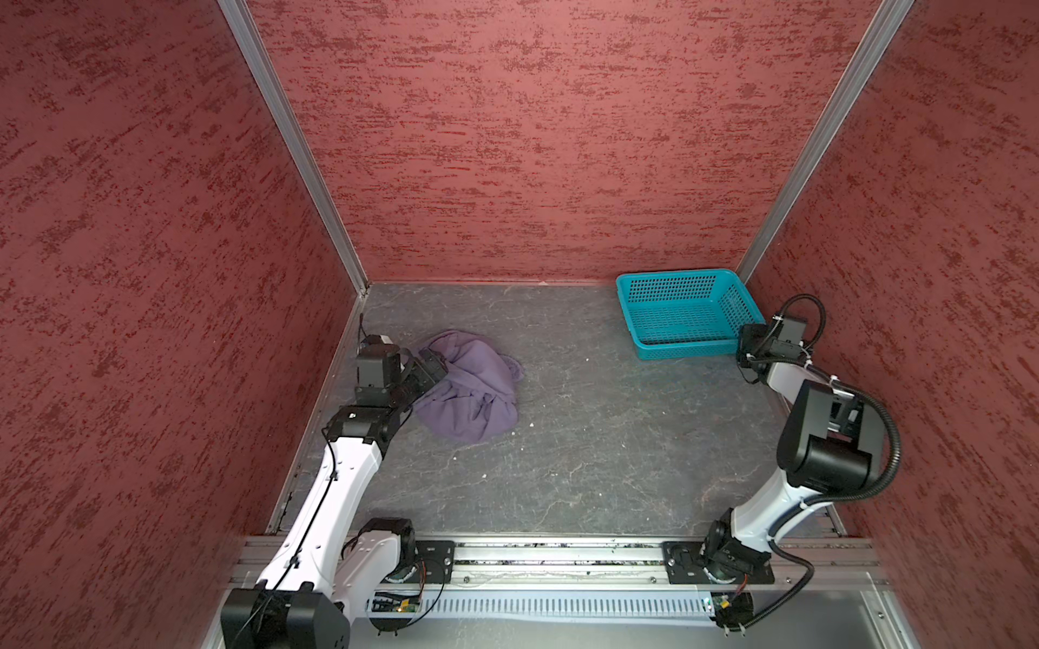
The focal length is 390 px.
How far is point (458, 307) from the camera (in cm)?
118.8
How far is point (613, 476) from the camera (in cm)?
86.6
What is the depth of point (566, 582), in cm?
74.1
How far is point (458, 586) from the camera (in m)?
0.739
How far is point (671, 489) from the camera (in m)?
0.854
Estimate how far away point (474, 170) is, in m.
0.968
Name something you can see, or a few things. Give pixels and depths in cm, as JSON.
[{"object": "white slotted cable duct", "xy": [464, 605], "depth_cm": 71.6}]
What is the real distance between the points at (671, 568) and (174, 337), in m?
0.950
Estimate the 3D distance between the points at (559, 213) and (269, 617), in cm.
95.4
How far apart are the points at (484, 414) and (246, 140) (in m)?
0.742
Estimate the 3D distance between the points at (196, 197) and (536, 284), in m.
0.840
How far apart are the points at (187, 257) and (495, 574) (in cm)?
77.2
